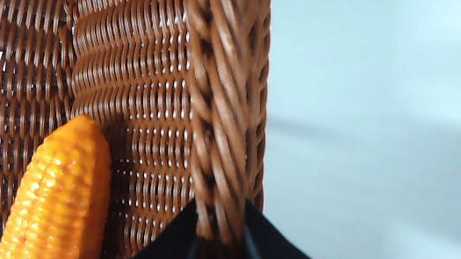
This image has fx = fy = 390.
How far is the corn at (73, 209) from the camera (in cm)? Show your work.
True size ≈ 4.2 cm
Endpoints: (16, 196), (106, 217)
Apparent size = √((106 - 16)² + (217 - 196)²) = 92 px
Depth = focal length × true size / apparent size = 390 × 4.2 / 92 = 17.8 cm
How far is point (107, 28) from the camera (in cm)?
22.4
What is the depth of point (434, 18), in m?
0.278
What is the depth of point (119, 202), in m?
0.208
